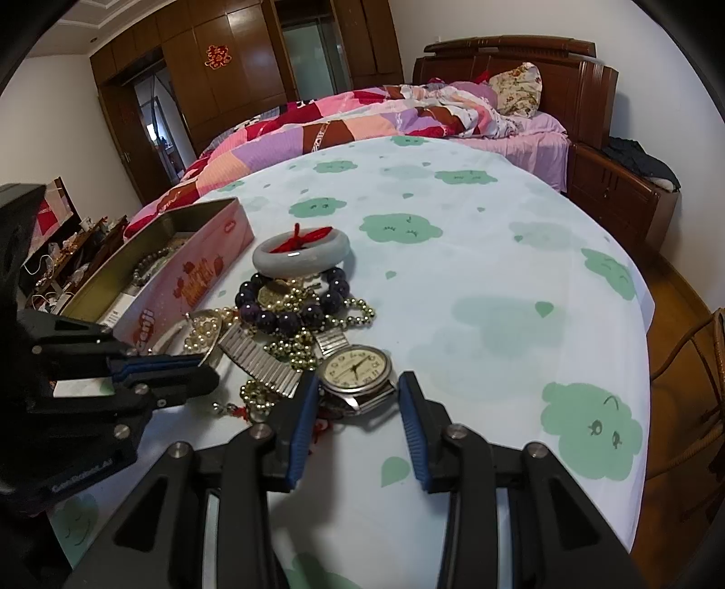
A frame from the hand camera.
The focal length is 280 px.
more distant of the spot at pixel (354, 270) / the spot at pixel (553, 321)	the spot at pixel (354, 270)
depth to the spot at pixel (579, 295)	125 mm
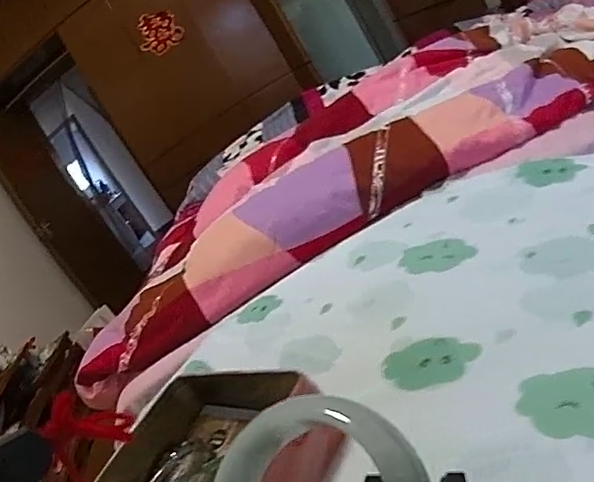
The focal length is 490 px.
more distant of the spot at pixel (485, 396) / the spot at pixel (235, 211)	the spot at pixel (235, 211)
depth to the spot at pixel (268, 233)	954 mm
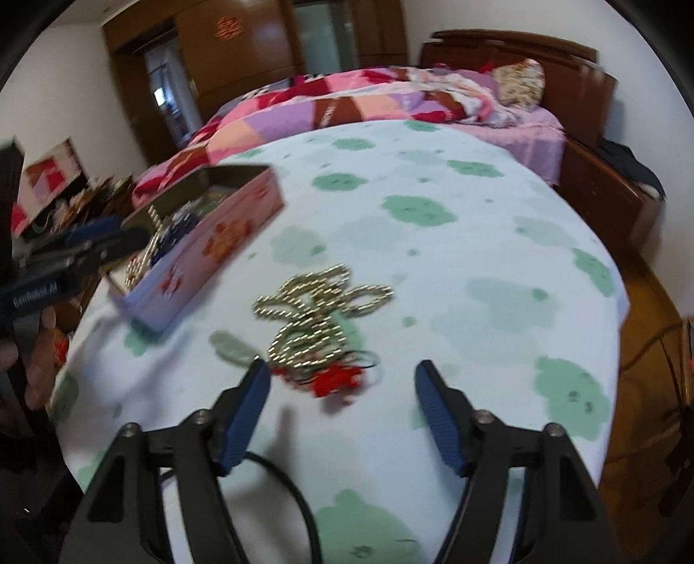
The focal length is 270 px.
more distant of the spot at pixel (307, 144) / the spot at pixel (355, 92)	the spot at pixel (355, 92)
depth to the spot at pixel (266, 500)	95 mm
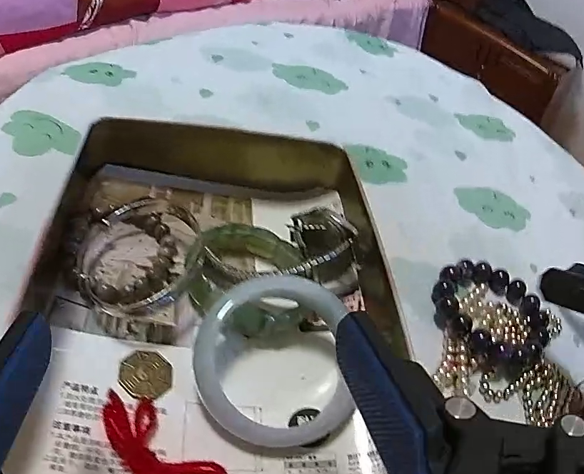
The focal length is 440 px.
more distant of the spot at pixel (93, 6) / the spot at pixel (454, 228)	the spot at pixel (93, 6)
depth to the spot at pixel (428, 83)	432 mm
